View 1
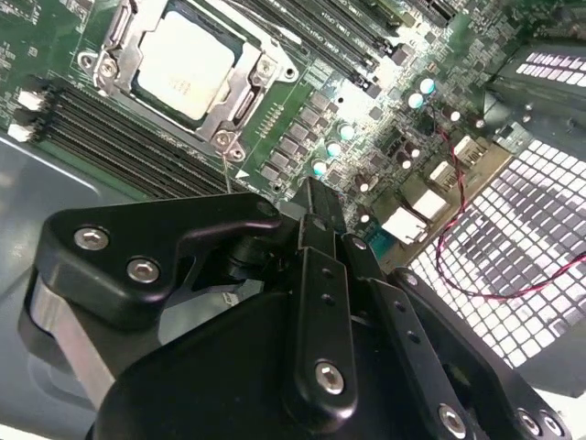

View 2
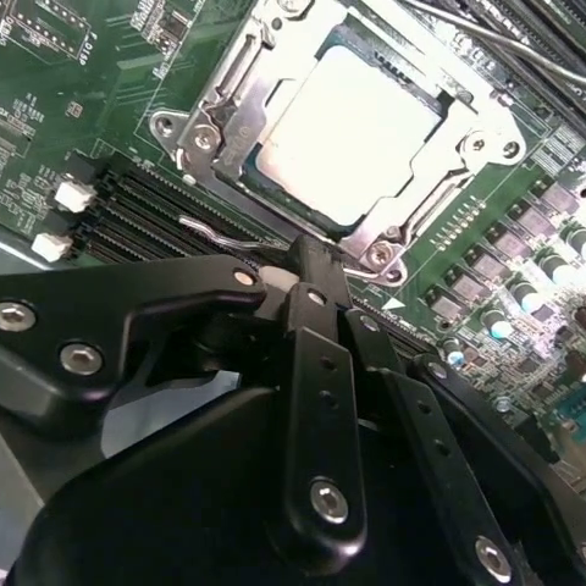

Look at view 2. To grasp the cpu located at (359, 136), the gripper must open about 0.04 metres.
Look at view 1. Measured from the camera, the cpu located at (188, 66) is 0.19 metres away.
